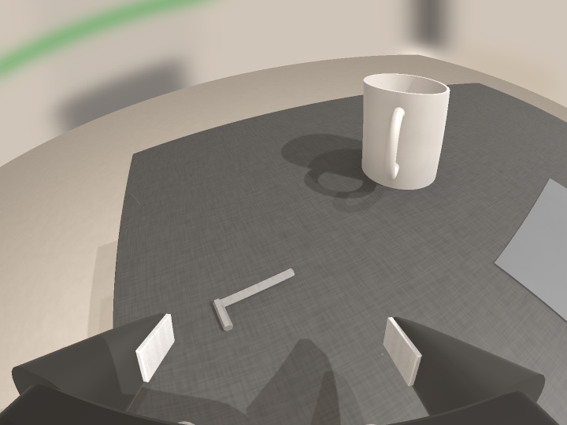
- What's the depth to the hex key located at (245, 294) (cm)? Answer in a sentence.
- The camera depth at the hex key located at (245, 294) is 18.2 cm.
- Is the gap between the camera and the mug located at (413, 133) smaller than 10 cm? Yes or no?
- no
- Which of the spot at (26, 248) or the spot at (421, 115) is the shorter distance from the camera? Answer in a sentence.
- In this photo, of the spot at (26, 248) and the spot at (421, 115), the one closer to the camera is the spot at (421, 115).
